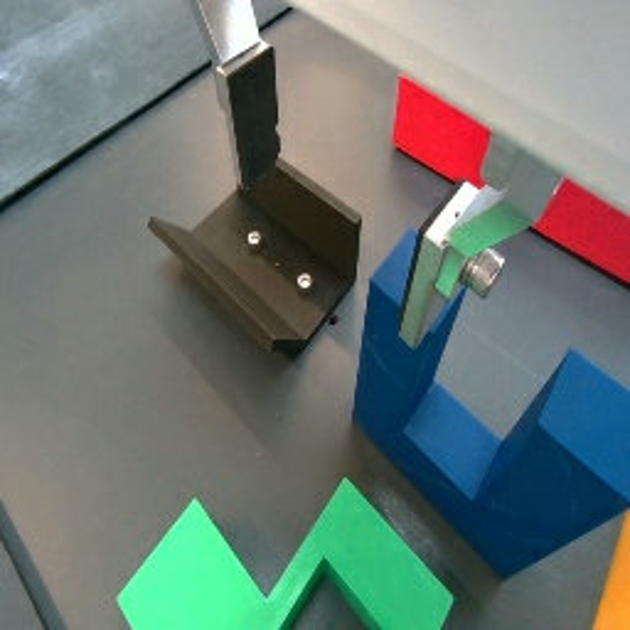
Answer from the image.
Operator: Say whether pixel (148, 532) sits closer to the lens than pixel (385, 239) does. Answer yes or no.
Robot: Yes.
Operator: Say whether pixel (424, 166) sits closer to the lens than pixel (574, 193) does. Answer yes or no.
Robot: No.
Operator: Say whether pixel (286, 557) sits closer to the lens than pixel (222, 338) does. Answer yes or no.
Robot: Yes.
